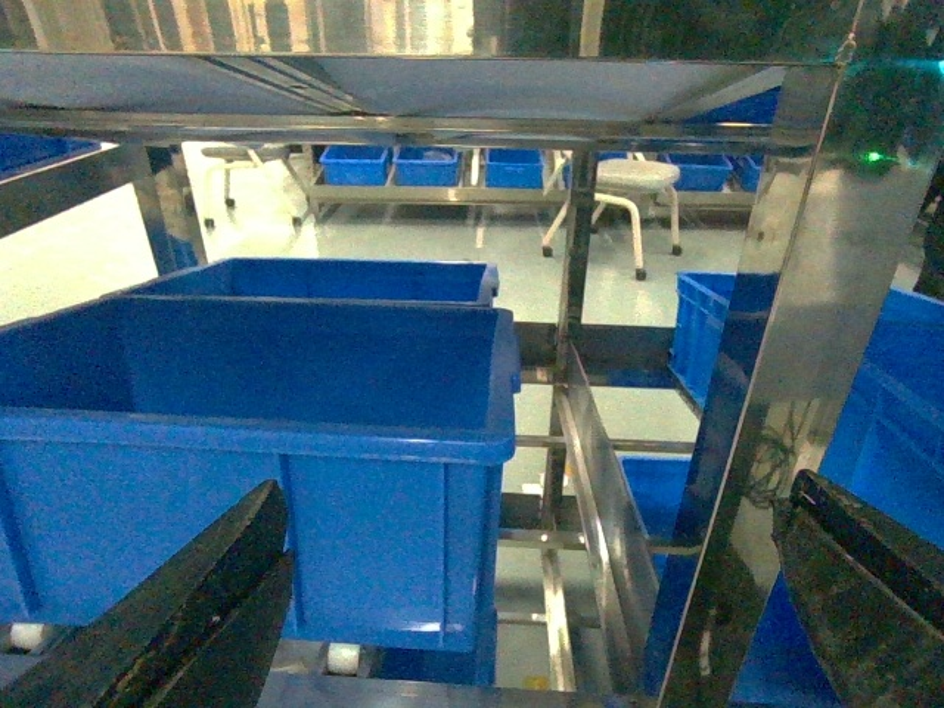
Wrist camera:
<question>Is the blue crate @ (381, 471) less than 600mm from the gripper's fingertips? Write 1 for yes and 0 for no.</question>
<answer>1</answer>
